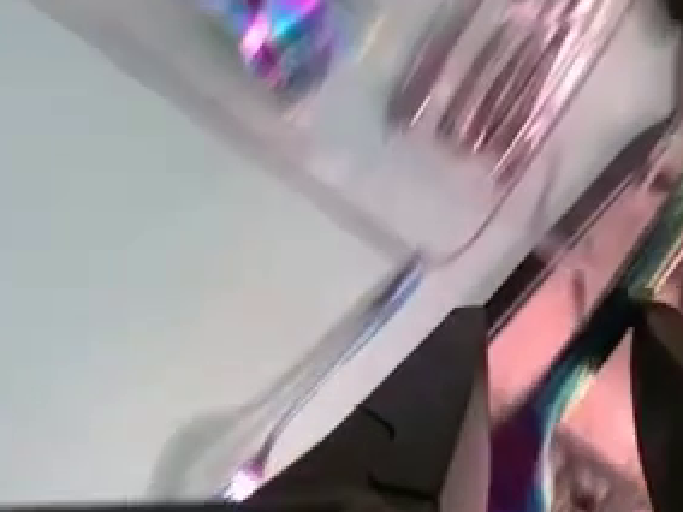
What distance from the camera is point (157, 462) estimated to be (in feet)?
1.339

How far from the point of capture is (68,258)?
1.035 feet

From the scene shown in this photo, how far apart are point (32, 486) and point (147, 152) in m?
0.156

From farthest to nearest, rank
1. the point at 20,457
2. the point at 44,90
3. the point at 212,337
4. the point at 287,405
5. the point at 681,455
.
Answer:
1. the point at 287,405
2. the point at 212,337
3. the point at 20,457
4. the point at 44,90
5. the point at 681,455

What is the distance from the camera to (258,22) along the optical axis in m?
0.316

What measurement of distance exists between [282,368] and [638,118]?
0.357m

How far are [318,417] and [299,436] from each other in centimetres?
1.6

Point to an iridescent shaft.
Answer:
(513, 474)

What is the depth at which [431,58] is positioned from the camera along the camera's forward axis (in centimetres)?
39.8

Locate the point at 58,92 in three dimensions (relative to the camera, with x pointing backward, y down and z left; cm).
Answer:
(-27.9, -5.5, 9.3)

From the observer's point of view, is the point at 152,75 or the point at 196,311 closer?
the point at 152,75

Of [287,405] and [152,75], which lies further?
[287,405]

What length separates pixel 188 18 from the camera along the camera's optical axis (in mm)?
296

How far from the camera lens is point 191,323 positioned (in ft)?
1.235

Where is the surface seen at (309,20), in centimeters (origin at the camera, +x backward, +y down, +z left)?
(-33.2, -10.0, 1.3)

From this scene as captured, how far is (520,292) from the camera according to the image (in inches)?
22.31

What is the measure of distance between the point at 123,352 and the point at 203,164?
0.294 feet

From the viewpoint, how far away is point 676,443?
0.078 meters
